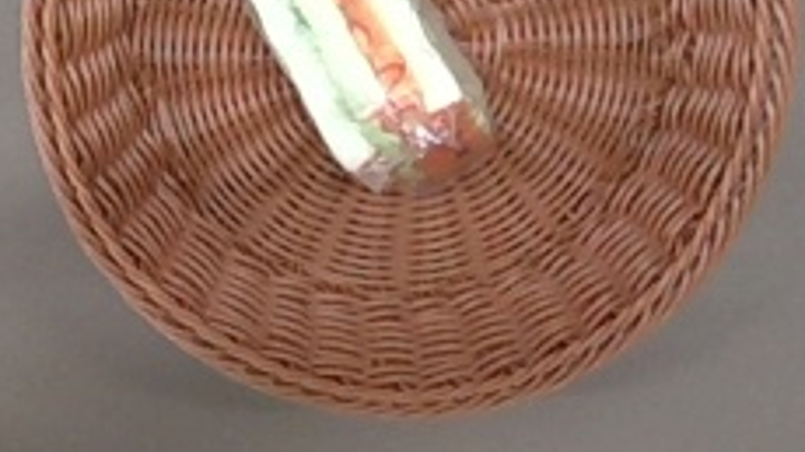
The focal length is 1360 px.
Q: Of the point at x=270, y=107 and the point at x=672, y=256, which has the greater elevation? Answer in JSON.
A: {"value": "point at x=672, y=256"}
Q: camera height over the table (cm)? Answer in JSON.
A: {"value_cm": 57.4}
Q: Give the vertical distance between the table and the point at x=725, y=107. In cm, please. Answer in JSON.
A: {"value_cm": 4.4}
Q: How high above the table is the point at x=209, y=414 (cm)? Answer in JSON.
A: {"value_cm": 0.0}
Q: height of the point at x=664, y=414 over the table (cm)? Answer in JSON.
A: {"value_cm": 0.0}
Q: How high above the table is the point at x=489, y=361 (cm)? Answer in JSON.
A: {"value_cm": 4.4}
